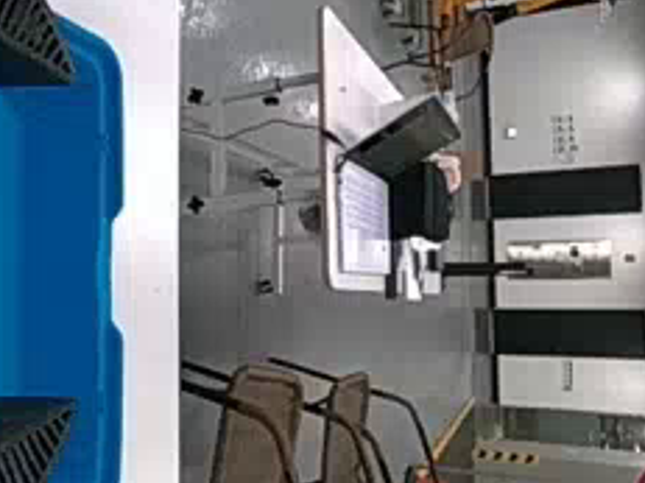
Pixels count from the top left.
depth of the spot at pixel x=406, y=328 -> 4.82 meters.
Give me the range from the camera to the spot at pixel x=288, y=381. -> 1.63 meters.
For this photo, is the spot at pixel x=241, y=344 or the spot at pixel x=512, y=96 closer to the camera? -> The spot at pixel x=241, y=344.
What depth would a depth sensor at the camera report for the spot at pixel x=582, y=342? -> 8.26 meters.
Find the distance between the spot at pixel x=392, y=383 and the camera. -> 4.37 meters.
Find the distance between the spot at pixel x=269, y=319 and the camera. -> 2.54 meters.
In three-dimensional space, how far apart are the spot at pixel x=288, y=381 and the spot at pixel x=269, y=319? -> 0.92 meters.
